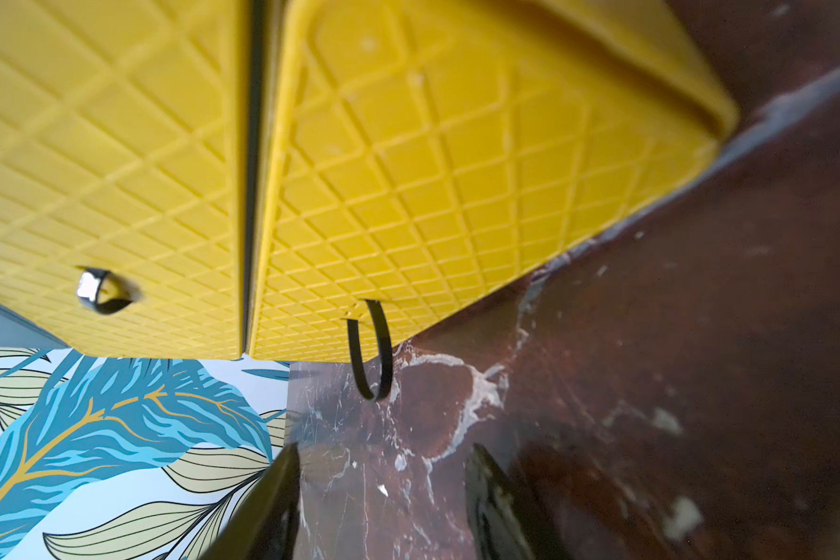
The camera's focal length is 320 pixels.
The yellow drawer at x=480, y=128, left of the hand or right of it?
right
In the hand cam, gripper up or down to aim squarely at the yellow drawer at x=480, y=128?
up
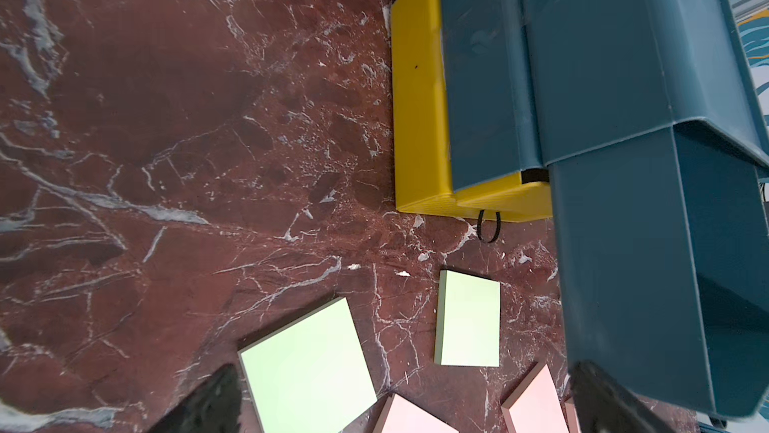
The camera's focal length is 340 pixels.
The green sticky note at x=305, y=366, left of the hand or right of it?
left
